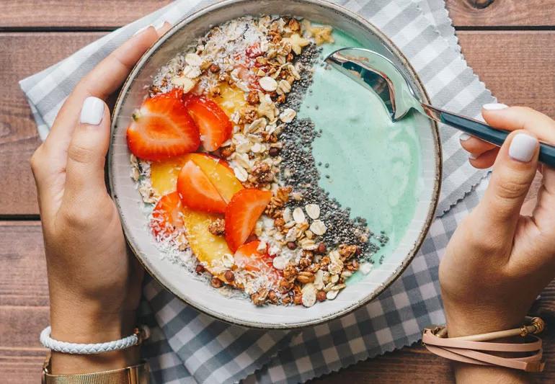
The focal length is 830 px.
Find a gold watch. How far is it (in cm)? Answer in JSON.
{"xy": [99, 376], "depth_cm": 44.2}
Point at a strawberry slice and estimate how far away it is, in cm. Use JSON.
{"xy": [162, 128], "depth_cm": 41.6}
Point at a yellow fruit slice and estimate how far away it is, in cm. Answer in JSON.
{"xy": [204, 237], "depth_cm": 42.3}
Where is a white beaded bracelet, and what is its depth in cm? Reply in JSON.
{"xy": [94, 347], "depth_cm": 43.9}
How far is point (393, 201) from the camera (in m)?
0.419
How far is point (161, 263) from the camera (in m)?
0.422
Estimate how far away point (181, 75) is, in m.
0.423
